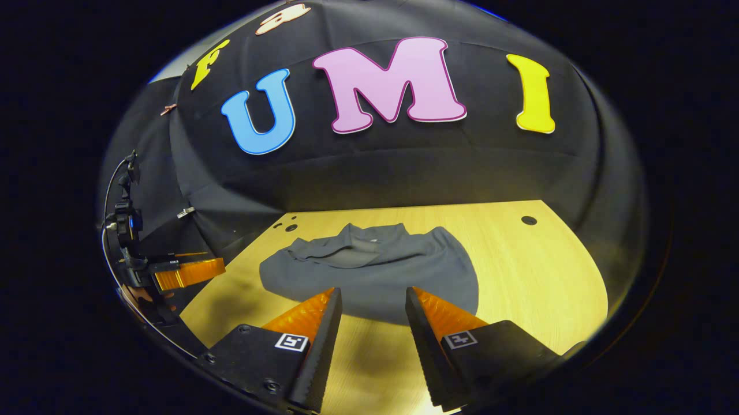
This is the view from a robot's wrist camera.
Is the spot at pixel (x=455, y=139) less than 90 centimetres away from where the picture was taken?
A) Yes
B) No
A)
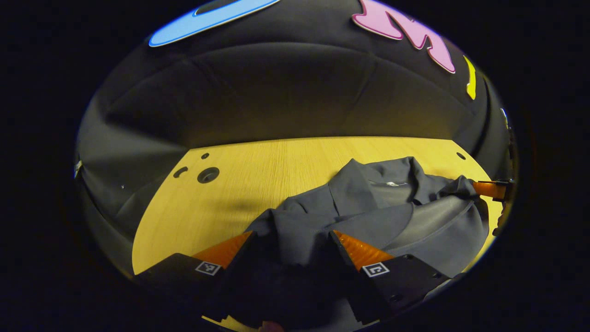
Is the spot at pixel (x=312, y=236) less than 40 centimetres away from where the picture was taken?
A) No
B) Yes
B)
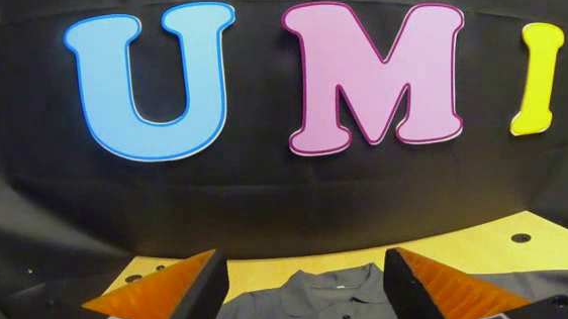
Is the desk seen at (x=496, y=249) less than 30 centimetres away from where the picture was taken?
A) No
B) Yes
A)
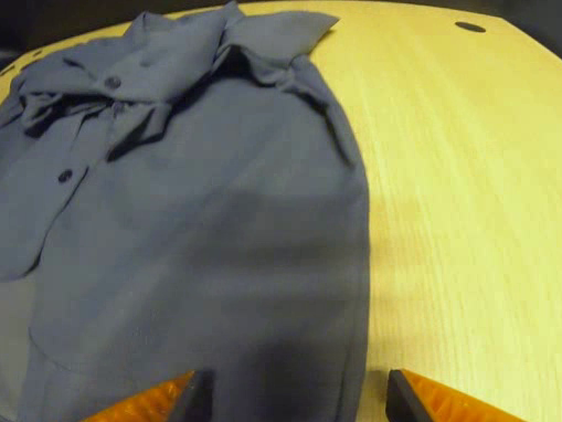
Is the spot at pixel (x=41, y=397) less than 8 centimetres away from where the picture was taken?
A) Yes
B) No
B)
